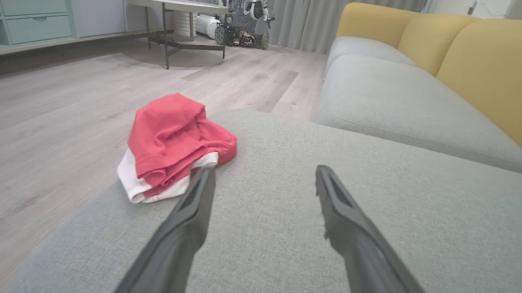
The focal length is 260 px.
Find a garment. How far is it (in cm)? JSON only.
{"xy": [173, 144], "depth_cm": 31.9}
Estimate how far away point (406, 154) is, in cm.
44.9
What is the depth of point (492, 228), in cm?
29.6
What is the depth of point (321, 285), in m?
0.225
